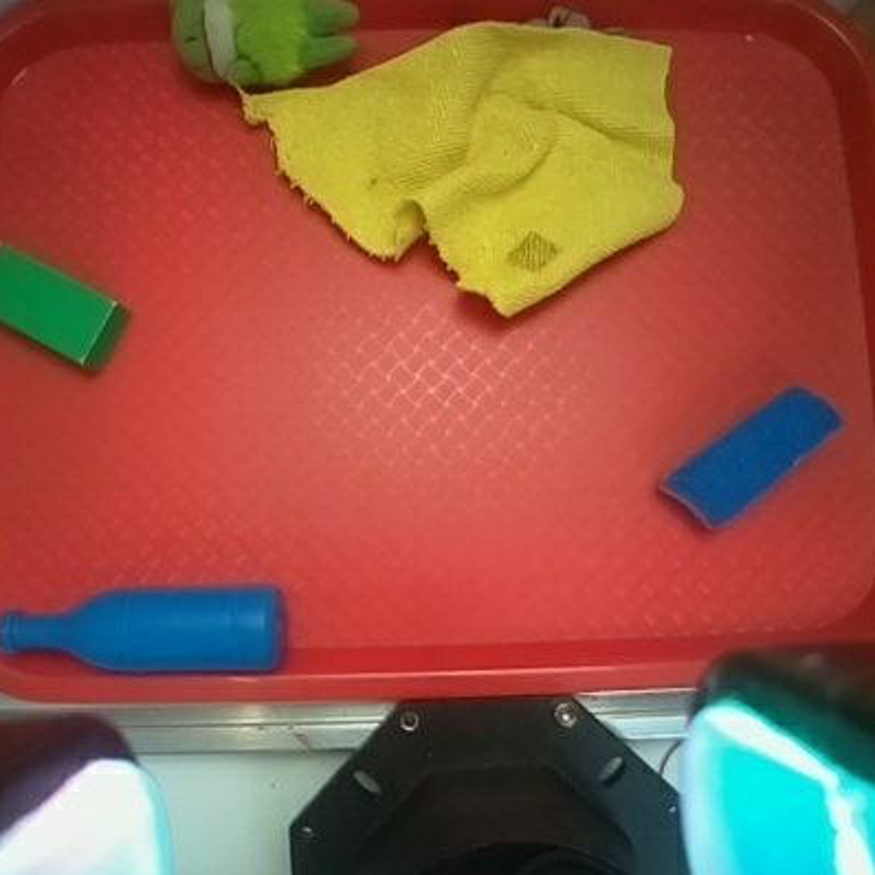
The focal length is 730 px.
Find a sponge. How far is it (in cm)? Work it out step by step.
Position in the image: (752, 456)
Edge pixels: (732, 429), (777, 483)
Size in pixels = √((777 - 732)² + (483 - 429)²) = 70 px
True size ≈ 2.9 cm
Distance = focal length × true size / size in pixels = 730 × 2.9 / 70 = 30.2 cm
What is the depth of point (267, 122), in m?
0.31
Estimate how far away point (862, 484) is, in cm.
31.1
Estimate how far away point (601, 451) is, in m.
0.31
